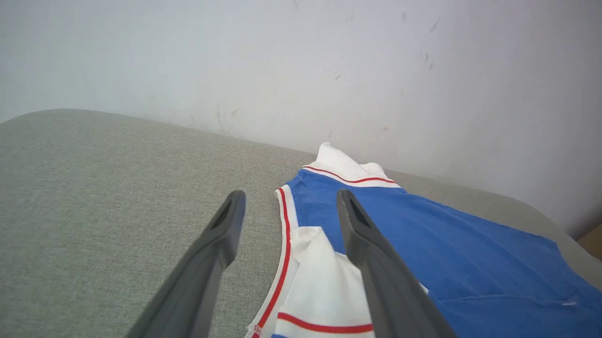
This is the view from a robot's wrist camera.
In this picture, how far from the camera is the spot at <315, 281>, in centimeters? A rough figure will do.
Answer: approx. 19 centimeters
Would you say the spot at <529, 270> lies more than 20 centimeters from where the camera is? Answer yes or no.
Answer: yes
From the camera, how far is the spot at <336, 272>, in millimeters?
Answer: approx. 199 millimeters
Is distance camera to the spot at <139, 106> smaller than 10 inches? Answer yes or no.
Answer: no
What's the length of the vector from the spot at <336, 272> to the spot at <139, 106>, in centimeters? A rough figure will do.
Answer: approx. 56 centimeters
